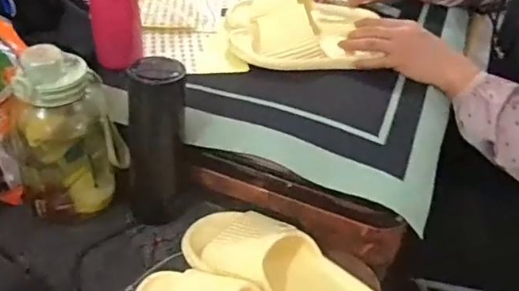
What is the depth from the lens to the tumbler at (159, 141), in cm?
62.5
